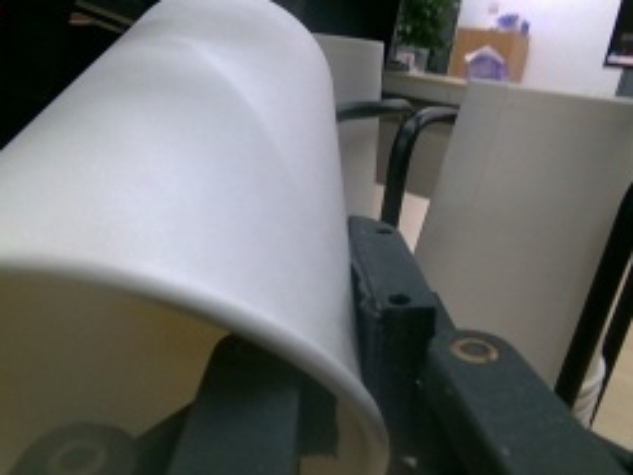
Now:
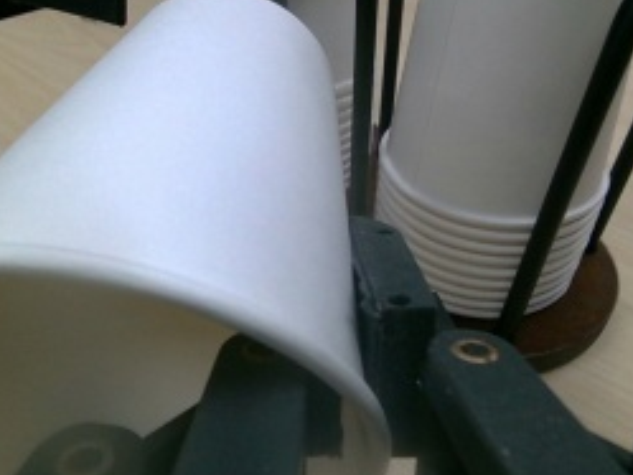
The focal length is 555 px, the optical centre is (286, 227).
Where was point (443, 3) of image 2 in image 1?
[467, 185]
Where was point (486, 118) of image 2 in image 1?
[506, 285]
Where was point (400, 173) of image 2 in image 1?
hidden
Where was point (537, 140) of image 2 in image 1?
[553, 310]
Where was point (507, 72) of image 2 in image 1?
[526, 245]
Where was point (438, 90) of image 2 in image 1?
[460, 258]
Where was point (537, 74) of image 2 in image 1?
[553, 249]
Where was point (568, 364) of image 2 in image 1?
out of view
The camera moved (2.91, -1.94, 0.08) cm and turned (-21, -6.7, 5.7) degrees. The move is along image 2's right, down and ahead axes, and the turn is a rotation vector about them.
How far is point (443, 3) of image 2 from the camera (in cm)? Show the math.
Same point in image 1: (467, 185)
Lens distortion: small
Corrected for the turn = (467, 185) rotated by (21, 6.7, -5.7) degrees = (551, -69)
Parallax in x = 551 - 443 = 108 px
Pixels from centre = 551 - 286 = 265 px
Depth = (focal length · move right - pixels from centre · move ahead) / parallax = (555 · 2.91 - 265 · 0.08) / 108 = (1615.05 - 21.2) / 108 = 1593.85 / 108 = 14.8 cm
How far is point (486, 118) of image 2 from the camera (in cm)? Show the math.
Same point in image 1: (506, 285)
Lens distortion: small
Corrected for the turn = (506, 285) rotated by (21, 6.7, -5.7) degrees = (590, 47)
Parallax in x = 590 - 486 = 104 px
Pixels from centre = 590 - 286 = 304 px
Depth = (focal length · move right - pixels from centre · move ahead) / parallax = (555 · 2.91 - 304 · 0.08) / 104 = (1615.05 - 24.32) / 104 = 1590.73 / 104 = 15.3 cm
